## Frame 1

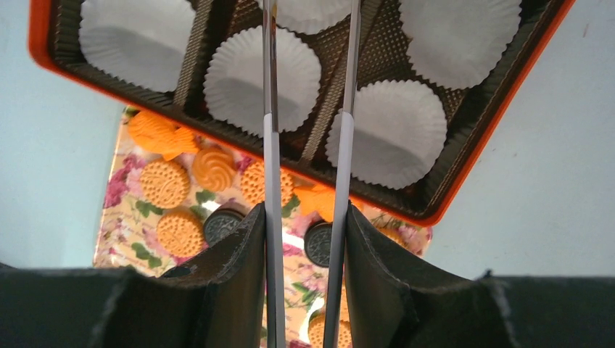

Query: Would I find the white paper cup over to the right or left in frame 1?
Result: right
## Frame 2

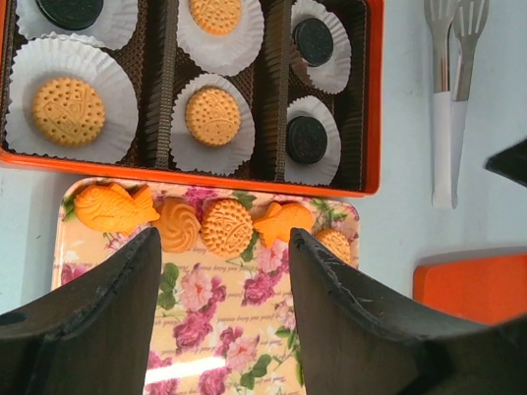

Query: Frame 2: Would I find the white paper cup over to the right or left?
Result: left
